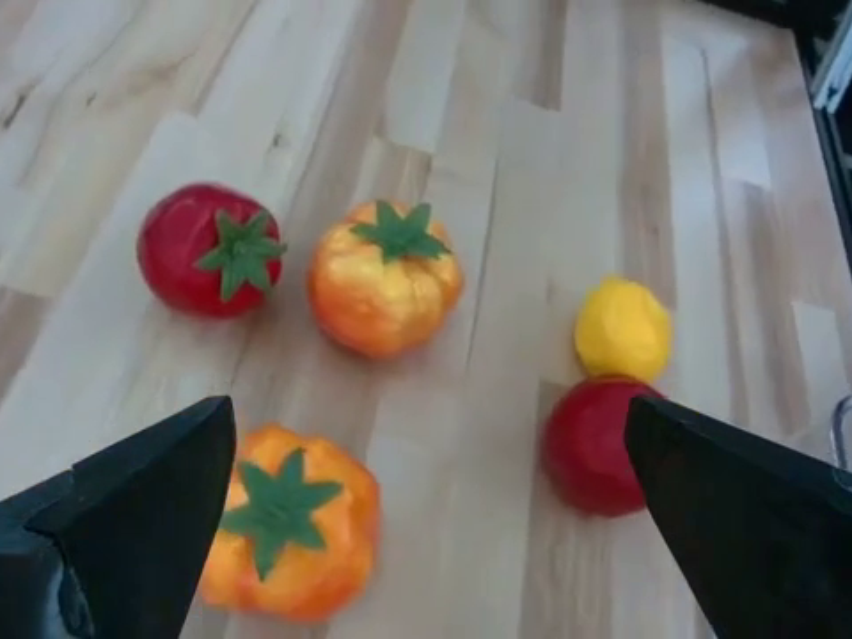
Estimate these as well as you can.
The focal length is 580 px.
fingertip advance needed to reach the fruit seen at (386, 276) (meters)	0.161
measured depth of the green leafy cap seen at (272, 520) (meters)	0.211
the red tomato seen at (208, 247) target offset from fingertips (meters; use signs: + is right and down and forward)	(-0.086, 0.000, 0.156)
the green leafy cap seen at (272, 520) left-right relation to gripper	left
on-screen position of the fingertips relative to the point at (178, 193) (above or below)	below
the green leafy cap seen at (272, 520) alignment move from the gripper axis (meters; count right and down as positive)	(-0.049, 0.084)
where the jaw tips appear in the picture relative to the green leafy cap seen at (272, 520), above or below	above
